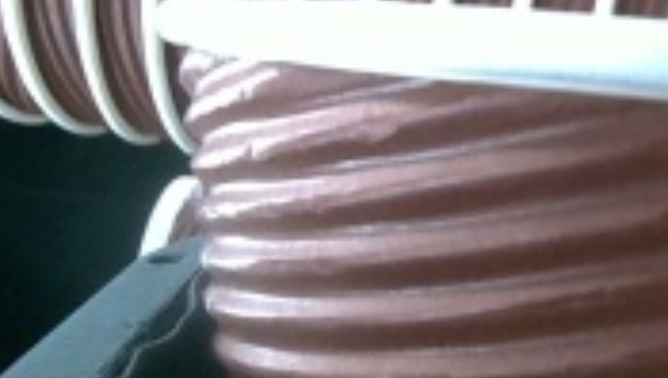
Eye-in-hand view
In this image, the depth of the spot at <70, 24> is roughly eighteen centimetres.
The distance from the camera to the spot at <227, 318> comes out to seven centimetres.
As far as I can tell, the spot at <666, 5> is sixteen centimetres from the camera.
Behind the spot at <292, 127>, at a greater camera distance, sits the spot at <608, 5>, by nine centimetres.
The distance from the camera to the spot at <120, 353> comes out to seven centimetres.
